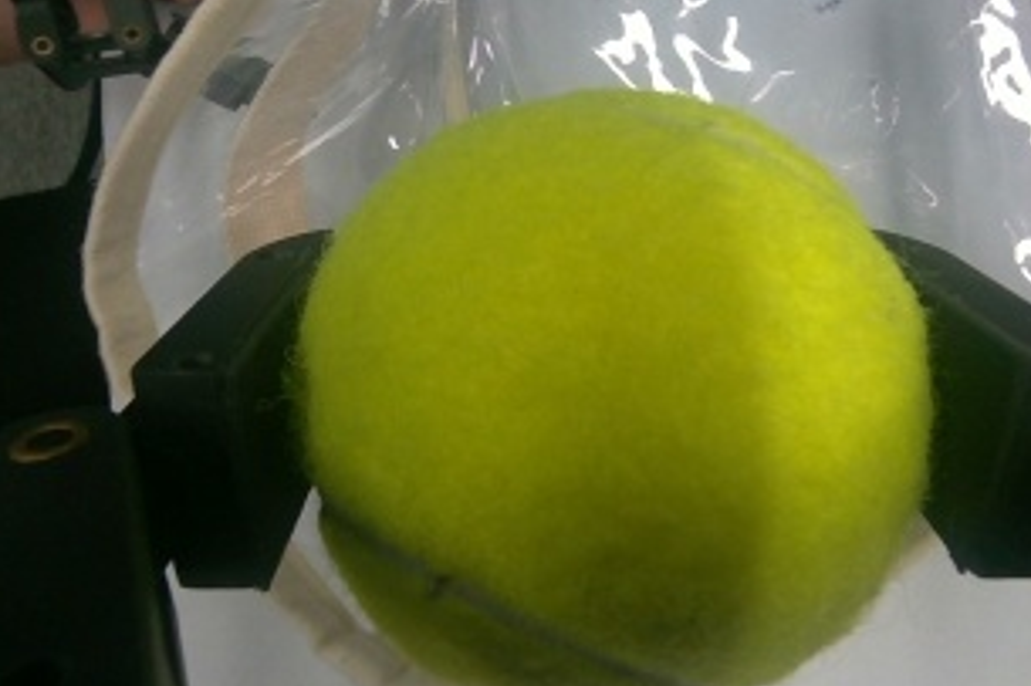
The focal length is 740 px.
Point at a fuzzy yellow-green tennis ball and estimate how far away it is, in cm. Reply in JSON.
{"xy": [613, 336], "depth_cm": 6.7}
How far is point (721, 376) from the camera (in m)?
0.066
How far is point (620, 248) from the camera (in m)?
0.070
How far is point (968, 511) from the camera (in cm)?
8.1
